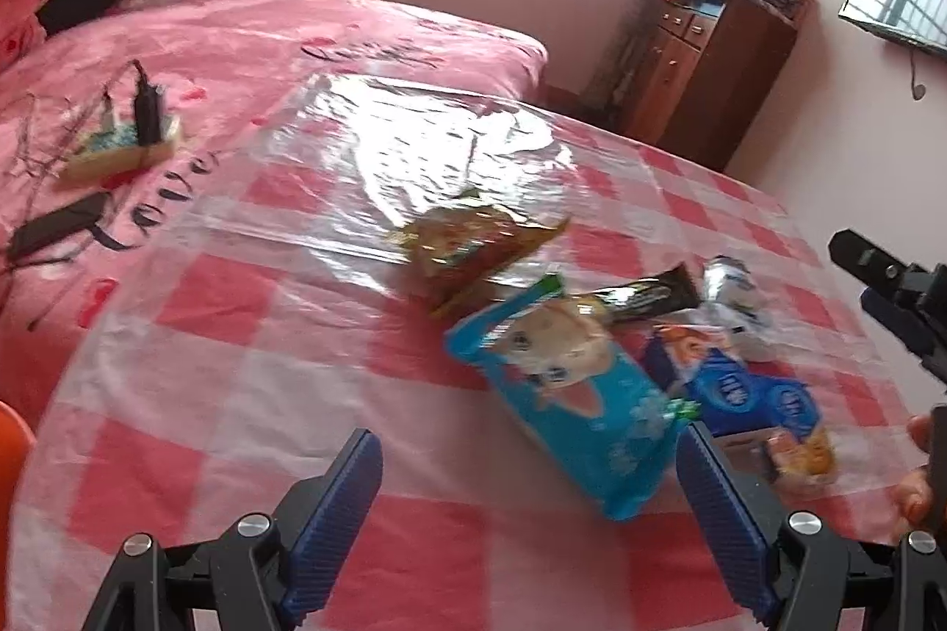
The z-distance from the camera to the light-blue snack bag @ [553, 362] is 19 centimeters.
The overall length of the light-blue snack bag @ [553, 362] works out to 10 centimeters.
